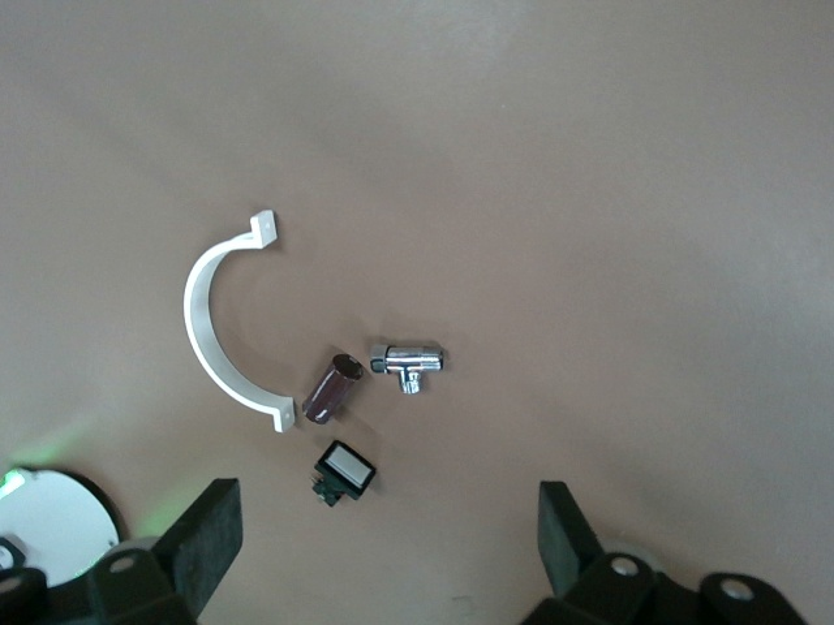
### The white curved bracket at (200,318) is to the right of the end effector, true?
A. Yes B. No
B

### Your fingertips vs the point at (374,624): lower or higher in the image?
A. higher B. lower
A

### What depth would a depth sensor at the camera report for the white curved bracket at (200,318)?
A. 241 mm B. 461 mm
B

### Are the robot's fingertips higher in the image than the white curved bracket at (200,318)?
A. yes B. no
B

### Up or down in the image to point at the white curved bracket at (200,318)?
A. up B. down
A

